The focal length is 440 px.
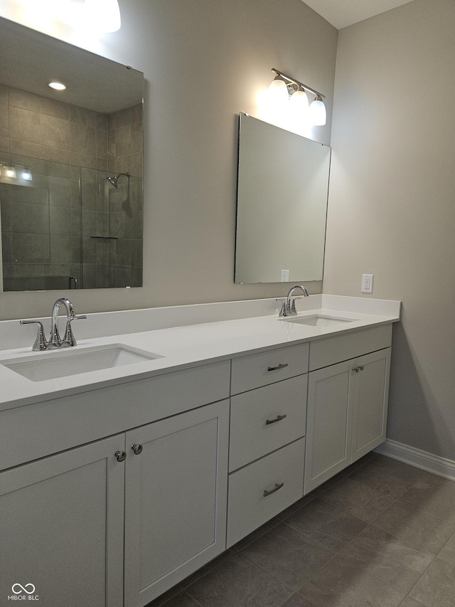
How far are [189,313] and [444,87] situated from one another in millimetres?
1754

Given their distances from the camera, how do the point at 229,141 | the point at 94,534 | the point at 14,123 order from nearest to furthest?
the point at 94,534 < the point at 14,123 < the point at 229,141

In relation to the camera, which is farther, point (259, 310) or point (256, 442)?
point (259, 310)

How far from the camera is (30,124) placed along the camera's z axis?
1444 mm

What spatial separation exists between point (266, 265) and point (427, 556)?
4.92 ft

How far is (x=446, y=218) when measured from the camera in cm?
228

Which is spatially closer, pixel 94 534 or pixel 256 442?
pixel 94 534

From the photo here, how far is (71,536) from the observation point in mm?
1103

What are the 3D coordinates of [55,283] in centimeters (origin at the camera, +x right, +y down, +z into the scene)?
(-62, -7, 158)

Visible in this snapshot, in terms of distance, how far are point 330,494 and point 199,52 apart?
2.16 m

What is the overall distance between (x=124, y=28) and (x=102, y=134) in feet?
1.40

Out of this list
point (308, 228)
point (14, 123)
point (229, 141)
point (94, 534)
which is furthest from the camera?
point (308, 228)

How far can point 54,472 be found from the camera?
105 centimetres

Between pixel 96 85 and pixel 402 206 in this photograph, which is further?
pixel 402 206

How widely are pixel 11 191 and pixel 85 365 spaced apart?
2.03ft

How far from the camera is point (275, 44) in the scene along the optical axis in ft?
7.54

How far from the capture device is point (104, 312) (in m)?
1.71

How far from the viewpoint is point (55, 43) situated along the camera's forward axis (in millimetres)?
1480

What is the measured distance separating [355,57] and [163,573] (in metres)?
2.78

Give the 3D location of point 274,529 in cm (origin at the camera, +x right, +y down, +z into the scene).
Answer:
(20, 96, 187)

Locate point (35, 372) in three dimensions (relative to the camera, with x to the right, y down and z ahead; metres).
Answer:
(-0.60, 0.22, 1.38)

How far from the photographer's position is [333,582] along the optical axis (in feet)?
5.17

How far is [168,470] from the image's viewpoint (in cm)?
132
